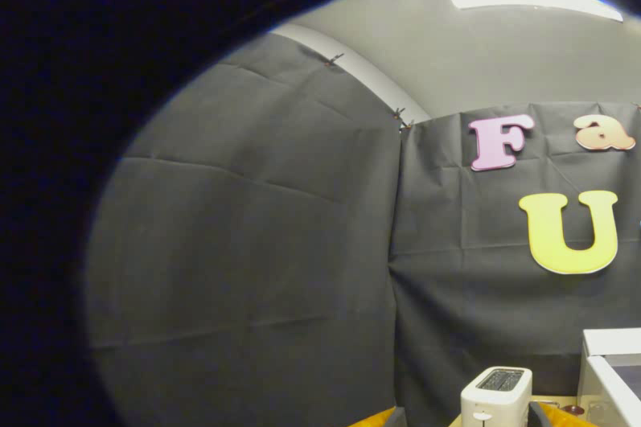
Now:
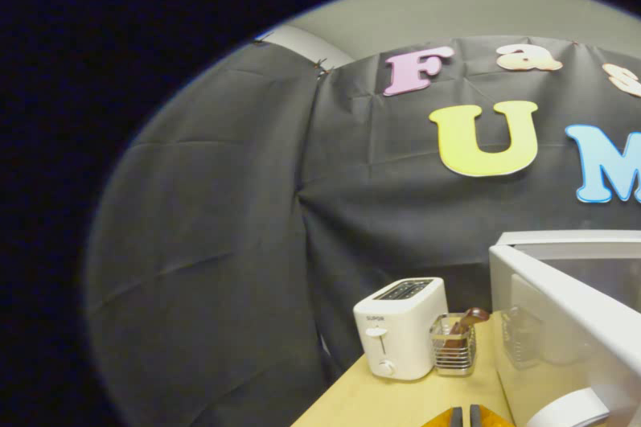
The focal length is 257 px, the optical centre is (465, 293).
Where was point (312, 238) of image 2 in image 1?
[401, 311]
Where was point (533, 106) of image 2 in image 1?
[614, 197]
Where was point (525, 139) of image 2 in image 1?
[607, 236]
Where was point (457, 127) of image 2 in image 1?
[545, 219]
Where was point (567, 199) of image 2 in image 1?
[639, 296]
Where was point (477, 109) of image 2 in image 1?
[563, 199]
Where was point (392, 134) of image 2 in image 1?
[486, 220]
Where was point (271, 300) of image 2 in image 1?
[357, 365]
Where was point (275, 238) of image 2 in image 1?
[367, 307]
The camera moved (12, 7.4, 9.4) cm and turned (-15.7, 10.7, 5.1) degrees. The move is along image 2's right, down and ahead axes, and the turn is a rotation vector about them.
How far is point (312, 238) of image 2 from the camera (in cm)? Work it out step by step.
In image 1: (401, 311)
Lens distortion: too large to triangulate
Depth ≈ 76.0 cm
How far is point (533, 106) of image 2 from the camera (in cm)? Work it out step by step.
In image 1: (614, 197)
Lens distortion: too large to triangulate
Depth ≈ 60.2 cm
